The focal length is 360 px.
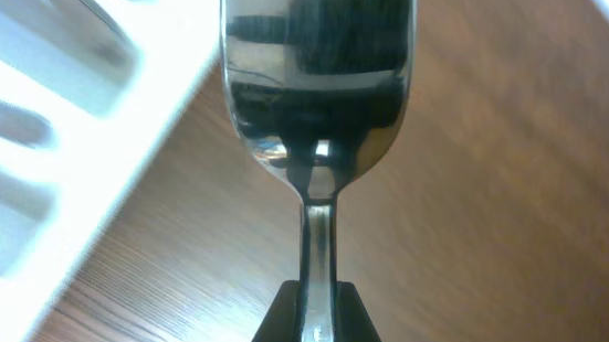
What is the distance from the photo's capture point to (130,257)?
25.1 cm

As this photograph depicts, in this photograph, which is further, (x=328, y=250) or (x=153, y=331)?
(x=153, y=331)

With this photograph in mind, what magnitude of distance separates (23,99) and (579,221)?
0.420 metres

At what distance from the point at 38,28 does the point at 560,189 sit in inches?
15.22

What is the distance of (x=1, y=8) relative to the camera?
8.11 inches

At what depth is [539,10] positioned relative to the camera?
0.251 m

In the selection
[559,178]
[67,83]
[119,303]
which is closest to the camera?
[67,83]

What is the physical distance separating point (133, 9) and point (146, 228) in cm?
14.0

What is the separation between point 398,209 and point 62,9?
25.2 cm

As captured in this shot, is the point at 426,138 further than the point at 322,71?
Yes

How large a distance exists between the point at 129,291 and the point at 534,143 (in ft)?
1.057

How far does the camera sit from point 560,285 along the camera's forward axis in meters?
0.307

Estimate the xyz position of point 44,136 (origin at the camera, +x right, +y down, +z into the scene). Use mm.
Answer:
(-161, -22, 226)

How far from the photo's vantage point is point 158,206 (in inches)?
9.69

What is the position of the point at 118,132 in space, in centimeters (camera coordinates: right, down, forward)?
(-11.8, -2.4, 23.1)

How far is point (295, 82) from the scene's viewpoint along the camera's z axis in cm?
6.8

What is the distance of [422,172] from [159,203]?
0.620 feet

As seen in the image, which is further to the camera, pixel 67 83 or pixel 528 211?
pixel 528 211

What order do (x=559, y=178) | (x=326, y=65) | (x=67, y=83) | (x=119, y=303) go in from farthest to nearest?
(x=559, y=178), (x=119, y=303), (x=67, y=83), (x=326, y=65)

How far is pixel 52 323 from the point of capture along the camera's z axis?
0.833 feet

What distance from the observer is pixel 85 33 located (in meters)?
0.215

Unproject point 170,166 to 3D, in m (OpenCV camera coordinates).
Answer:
(-0.089, -0.003, 0.241)

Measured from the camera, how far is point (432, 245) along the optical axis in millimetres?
281
